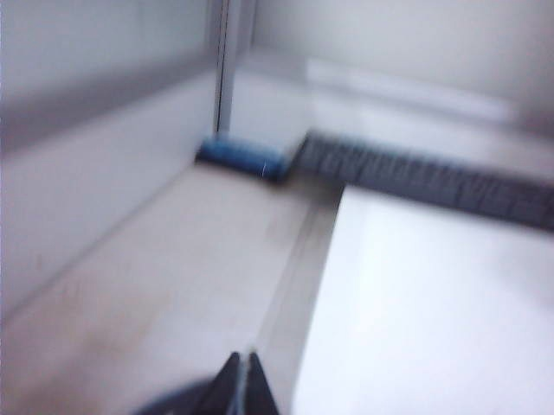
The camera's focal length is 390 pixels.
**Question:** From the camera's point of view, is point [104, 118] or point [526, 150] farther away?
1) point [104, 118]
2) point [526, 150]
**Answer:** 2

**Question:** please estimate depth for point [274, 155]
1) 58.5 cm
2) 594.0 cm
3) 274.4 cm
4) 126.7 cm
**Answer:** 1

**Question:** Let me know the depth of point [179, 51].
1) 32.3 cm
2) 46.2 cm
**Answer:** 2

**Question:** Need depth of point [370, 77] from the camera.
1) 25.5 cm
2) 54.9 cm
**Answer:** 2

